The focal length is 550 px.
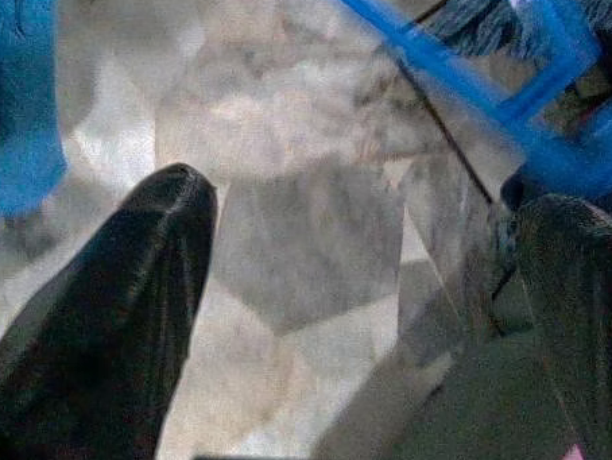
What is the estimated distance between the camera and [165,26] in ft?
3.312

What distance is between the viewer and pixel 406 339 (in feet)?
3.819

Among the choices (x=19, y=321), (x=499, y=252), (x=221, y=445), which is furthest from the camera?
(x=499, y=252)

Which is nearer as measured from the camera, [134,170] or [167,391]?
[167,391]

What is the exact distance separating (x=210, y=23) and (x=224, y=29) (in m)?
0.029

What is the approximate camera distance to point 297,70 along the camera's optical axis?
1.160 metres

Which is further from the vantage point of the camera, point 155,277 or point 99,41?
point 99,41

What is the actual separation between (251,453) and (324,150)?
0.600 meters

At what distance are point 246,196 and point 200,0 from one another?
40.2cm

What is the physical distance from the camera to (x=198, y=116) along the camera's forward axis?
1.013m

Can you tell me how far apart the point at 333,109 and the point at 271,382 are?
0.587 meters

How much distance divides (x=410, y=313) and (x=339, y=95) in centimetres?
50.8

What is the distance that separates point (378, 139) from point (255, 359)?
57.2cm

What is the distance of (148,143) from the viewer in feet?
3.127

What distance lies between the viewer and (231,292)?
0.980 m

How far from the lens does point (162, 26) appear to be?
1006 millimetres

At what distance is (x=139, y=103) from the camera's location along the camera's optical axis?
0.957m

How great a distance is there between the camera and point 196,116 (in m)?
1.009

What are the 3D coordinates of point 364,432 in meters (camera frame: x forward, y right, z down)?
(1.058, 0.113, 0.385)

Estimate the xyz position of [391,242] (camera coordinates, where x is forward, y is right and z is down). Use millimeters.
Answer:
(1202, 190, 26)

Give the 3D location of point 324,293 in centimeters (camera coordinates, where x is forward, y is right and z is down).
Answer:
(108.0, 3.6, 12.4)

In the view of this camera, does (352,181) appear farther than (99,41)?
Yes

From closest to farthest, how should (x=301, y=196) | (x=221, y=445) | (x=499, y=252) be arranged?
(x=221, y=445)
(x=301, y=196)
(x=499, y=252)
